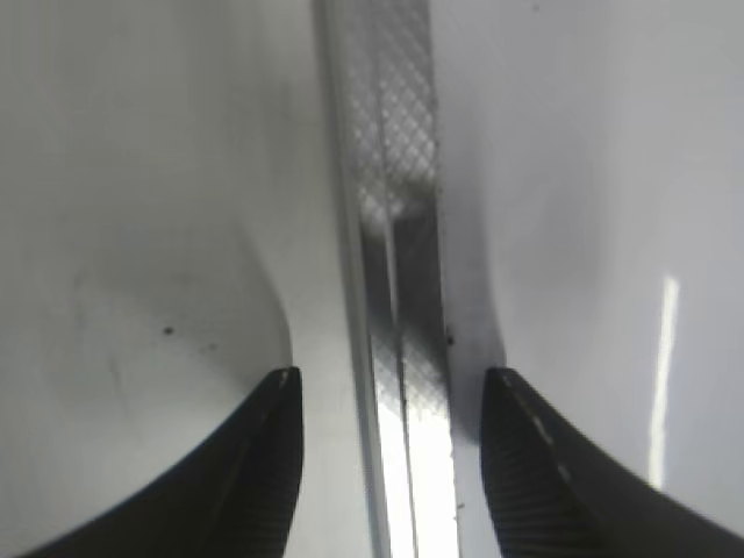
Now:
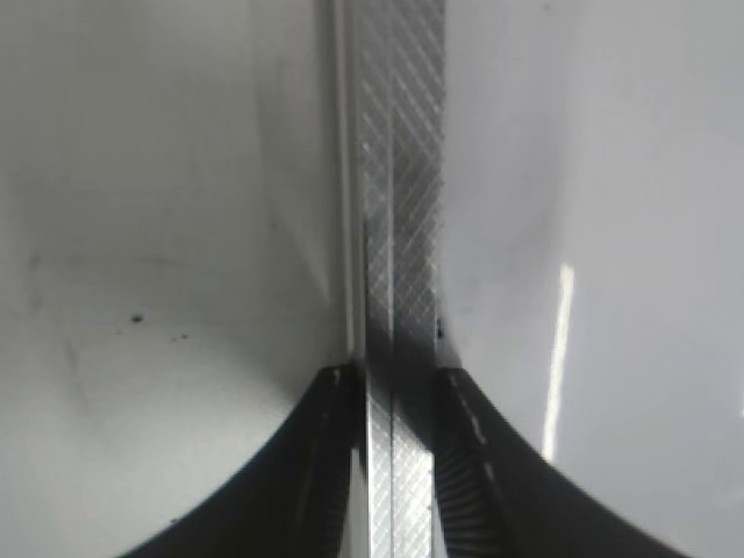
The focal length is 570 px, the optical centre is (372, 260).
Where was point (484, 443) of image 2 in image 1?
on the gripper
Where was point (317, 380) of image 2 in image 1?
on the gripper
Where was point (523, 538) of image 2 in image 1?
on the gripper
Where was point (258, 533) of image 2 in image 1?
on the gripper
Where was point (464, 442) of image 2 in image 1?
on the gripper
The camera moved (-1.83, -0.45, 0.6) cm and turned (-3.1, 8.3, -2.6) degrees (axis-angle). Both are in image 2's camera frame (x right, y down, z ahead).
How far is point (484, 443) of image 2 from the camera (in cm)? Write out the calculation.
Same point in image 1: it moves with the camera, so can't triangulate
Depth by eye ≈ 8.7 cm
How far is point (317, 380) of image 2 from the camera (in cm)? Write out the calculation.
Same point in image 1: it moves with the camera, so can't triangulate
Depth by eye ≈ 10.9 cm
